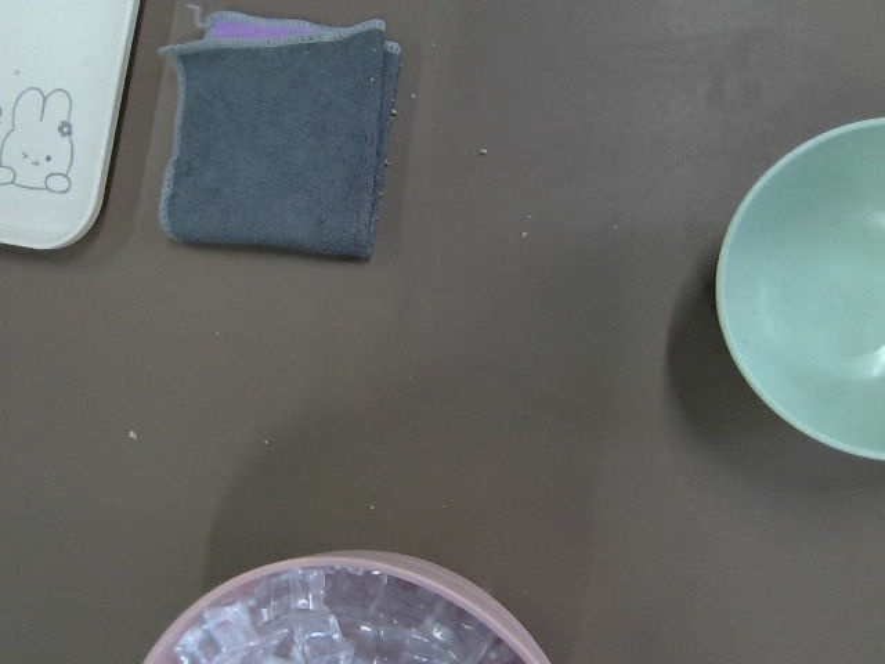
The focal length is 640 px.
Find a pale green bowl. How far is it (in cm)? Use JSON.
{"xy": [799, 275], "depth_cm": 30.0}
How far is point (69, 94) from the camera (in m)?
0.391
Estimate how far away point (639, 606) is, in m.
0.315
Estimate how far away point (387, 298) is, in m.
0.348
